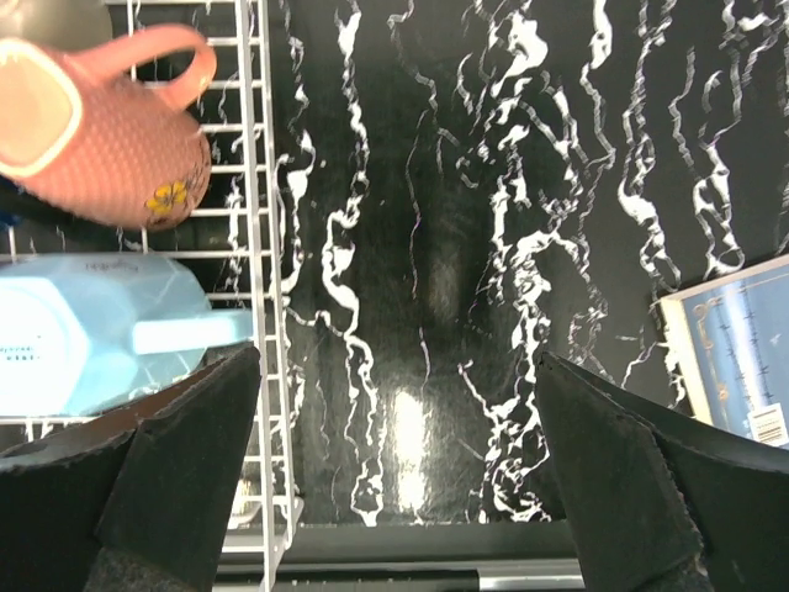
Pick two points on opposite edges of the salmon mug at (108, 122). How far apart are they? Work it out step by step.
Real size ≈ 9.1 cm
Endpoints: (108, 42), (108, 223)
Size in pixels = 223 − 42 = 181 px
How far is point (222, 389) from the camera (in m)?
0.120
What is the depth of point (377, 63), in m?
0.339
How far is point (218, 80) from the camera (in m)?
0.338
